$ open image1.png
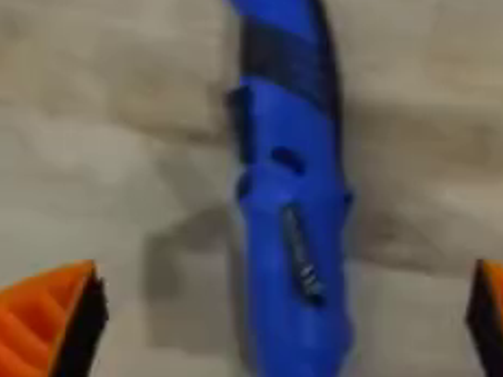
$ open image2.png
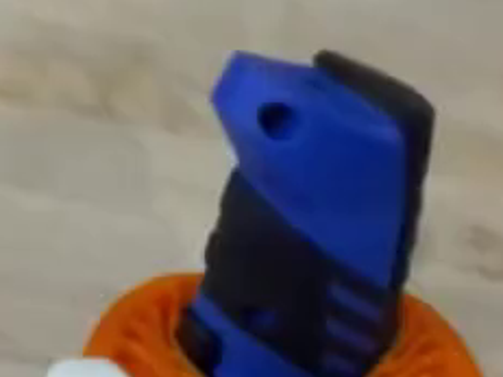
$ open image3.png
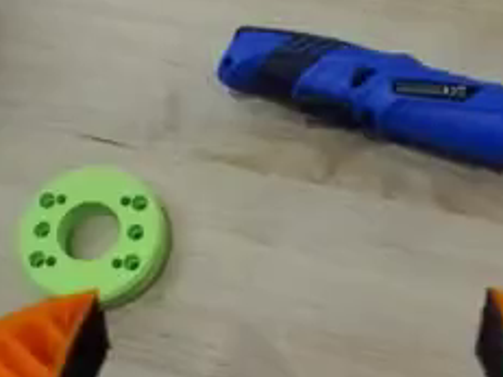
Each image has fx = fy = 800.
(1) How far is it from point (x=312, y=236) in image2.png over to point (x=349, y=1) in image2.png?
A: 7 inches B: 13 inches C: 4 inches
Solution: B
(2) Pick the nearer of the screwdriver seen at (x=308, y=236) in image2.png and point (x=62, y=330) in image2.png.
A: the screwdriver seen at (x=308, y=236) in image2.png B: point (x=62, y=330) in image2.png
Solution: A
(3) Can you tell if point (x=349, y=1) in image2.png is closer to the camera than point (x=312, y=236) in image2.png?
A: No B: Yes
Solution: A
